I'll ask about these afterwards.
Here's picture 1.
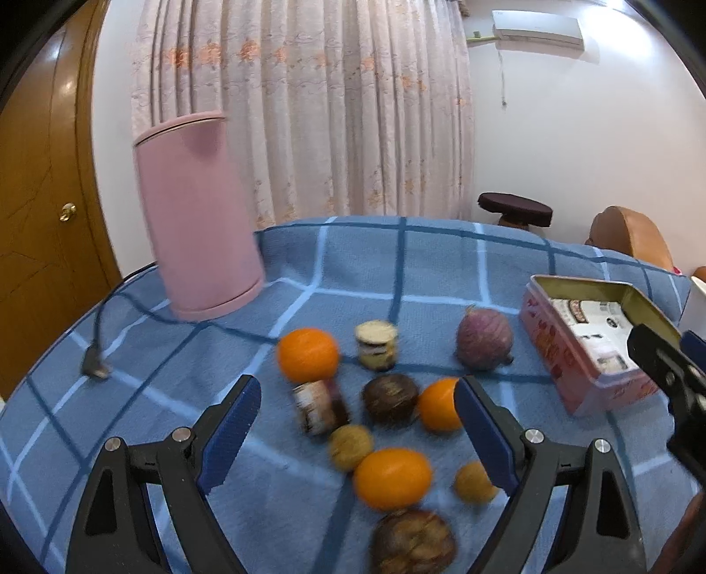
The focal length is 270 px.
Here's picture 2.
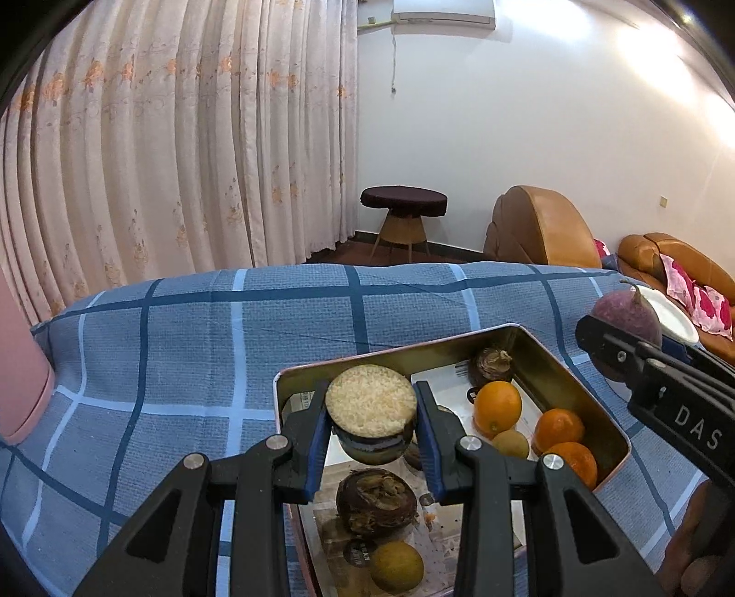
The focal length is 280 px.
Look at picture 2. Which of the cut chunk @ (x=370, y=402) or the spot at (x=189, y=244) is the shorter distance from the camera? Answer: The cut chunk @ (x=370, y=402) is closest.
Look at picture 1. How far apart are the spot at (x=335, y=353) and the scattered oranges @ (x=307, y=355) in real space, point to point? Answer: The distance is about 2.2 cm.
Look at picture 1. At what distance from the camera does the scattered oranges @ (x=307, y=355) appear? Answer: The scattered oranges @ (x=307, y=355) sits about 18.8 cm away.
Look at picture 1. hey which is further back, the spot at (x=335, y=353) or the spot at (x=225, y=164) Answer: The spot at (x=225, y=164) is farther.
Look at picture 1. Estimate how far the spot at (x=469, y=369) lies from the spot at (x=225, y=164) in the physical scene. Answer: I get 31.0 cm.
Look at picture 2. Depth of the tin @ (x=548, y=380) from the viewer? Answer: It's 18.9 cm away.
